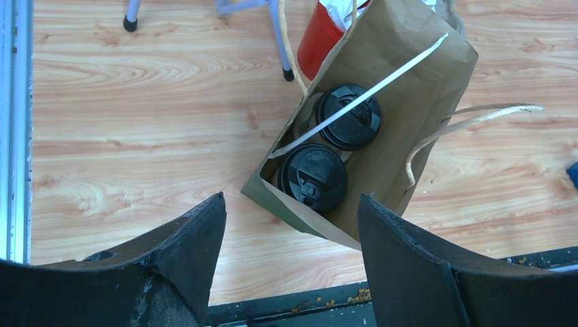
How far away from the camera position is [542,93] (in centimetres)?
62.7

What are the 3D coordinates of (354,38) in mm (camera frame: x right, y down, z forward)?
(67, -143, 328)

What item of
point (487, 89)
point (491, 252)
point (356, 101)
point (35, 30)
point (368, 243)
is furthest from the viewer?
point (487, 89)

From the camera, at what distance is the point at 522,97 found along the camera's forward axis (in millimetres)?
615

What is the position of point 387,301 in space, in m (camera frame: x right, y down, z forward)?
(0.033, 0.048, 0.103)

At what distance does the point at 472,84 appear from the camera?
594 mm

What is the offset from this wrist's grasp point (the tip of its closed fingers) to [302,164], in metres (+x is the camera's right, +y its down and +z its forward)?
(0.011, -0.020, 0.205)

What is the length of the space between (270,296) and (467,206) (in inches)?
15.50

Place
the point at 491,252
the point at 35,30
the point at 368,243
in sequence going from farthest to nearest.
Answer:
the point at 491,252
the point at 35,30
the point at 368,243

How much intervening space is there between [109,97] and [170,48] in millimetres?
124

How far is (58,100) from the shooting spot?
43.9 cm

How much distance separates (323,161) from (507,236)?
444mm

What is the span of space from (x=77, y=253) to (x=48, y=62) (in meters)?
0.292

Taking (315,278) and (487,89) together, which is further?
(487,89)

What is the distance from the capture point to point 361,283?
0.497 metres

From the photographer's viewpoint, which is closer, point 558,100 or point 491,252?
point 491,252

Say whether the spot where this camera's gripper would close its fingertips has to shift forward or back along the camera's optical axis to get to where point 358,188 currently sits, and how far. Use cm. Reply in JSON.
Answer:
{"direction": "forward", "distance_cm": 19.8}

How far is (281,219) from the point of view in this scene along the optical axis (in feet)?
1.571

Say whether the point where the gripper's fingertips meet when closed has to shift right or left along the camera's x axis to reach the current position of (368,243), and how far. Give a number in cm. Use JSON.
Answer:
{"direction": "right", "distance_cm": 3.4}

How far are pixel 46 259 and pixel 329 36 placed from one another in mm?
500

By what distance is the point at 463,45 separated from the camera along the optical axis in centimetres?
26.9

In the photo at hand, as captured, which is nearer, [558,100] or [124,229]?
[124,229]

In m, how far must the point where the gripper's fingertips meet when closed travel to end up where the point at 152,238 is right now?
0.073

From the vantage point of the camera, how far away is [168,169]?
45.6cm

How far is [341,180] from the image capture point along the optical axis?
0.364 meters

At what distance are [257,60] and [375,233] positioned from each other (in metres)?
0.456

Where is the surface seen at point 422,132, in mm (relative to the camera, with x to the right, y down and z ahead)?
(123, -33, 283)
